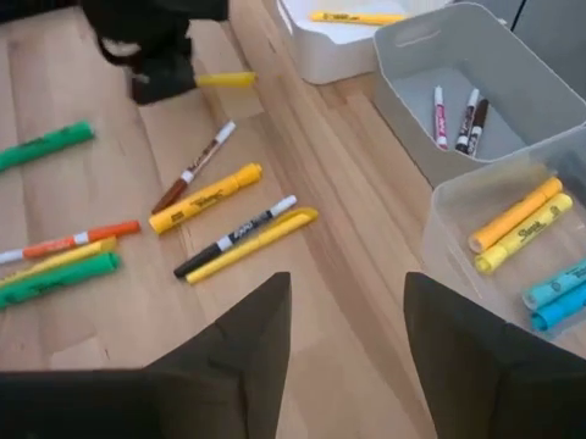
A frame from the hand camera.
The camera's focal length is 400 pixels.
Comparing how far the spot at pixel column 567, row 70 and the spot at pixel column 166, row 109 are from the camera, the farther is the spot at pixel column 567, row 70.
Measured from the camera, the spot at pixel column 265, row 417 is 7 cm away.
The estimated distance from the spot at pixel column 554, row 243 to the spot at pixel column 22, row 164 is 56 cm.
